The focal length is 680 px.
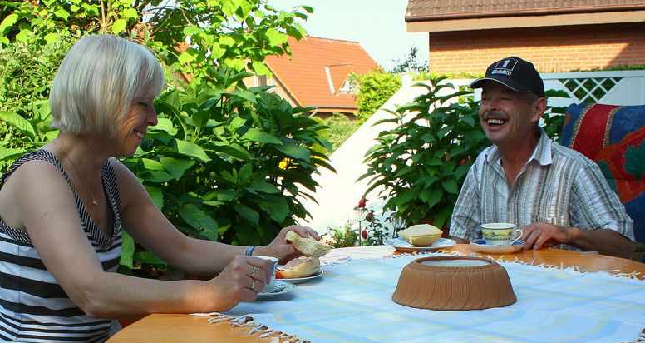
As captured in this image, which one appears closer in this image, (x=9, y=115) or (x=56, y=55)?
(x=9, y=115)

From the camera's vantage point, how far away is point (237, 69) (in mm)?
5493

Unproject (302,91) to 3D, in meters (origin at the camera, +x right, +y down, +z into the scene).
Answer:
(-1.04, -4.05, 34.92)

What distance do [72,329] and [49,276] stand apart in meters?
0.15

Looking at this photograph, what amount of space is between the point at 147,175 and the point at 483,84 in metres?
1.51

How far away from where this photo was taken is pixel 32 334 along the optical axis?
1.74 metres

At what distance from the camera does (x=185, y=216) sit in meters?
2.89

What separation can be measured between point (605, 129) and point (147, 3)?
4787 mm

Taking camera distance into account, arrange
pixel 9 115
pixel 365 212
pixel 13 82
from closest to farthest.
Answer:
pixel 9 115, pixel 13 82, pixel 365 212

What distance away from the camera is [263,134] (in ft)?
11.0

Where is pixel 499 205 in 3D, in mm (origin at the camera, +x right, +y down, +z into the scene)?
(776, 149, 3025)

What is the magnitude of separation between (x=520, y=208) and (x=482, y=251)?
0.77 meters

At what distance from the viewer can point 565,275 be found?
6.22 ft

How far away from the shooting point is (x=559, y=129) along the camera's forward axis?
14.4 ft

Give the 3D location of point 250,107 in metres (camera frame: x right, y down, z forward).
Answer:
(-0.40, -0.35, 3.76)

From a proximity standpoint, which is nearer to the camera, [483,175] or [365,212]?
[483,175]

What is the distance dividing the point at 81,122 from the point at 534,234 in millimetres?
1531

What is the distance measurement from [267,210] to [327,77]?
1385 inches

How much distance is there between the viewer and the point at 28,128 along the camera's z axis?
3036 mm

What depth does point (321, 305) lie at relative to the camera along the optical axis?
5.23 feet

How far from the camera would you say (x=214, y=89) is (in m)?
3.79

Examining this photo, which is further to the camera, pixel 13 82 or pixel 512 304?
pixel 13 82

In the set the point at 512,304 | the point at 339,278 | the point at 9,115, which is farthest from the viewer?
the point at 9,115
